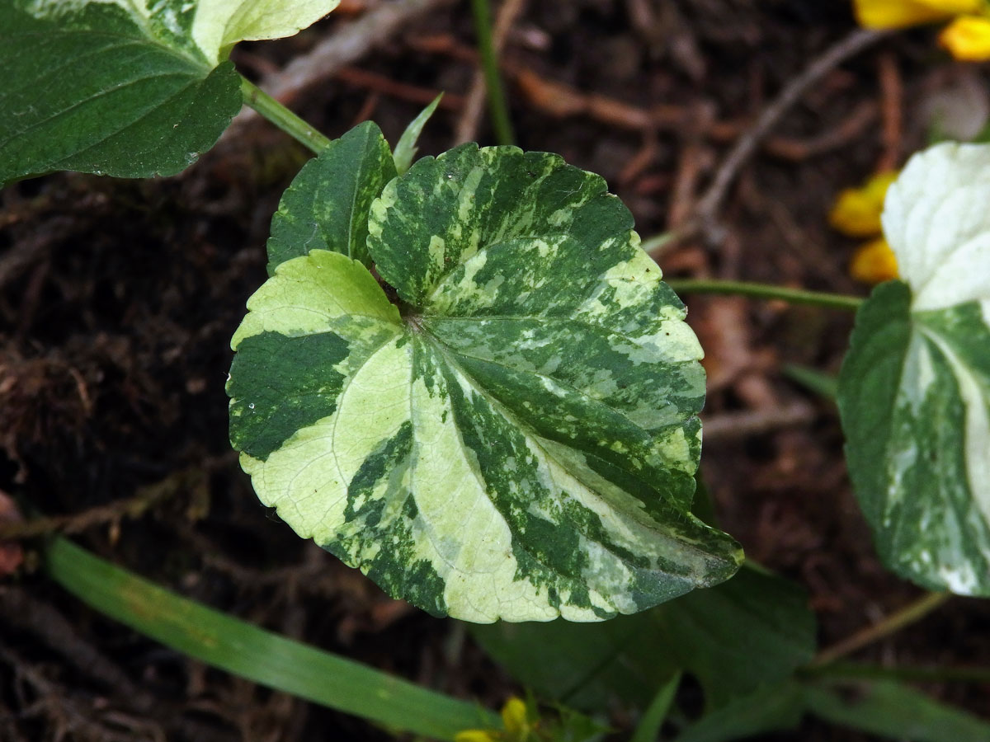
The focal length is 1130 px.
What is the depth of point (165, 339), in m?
0.123
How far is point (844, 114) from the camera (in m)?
0.182
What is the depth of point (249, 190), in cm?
13.1
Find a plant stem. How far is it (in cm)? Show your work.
Location: (766, 292)
Edge pixels: (667, 282), (861, 302)
Size in the image = √((861 − 667)² + (302 − 282)²) = 195 px
Physical size ≈ 2.1 cm
Depth = focal length × physical size ÷ size in the image = 1130 × 2.1 ÷ 195 = 12.2 cm
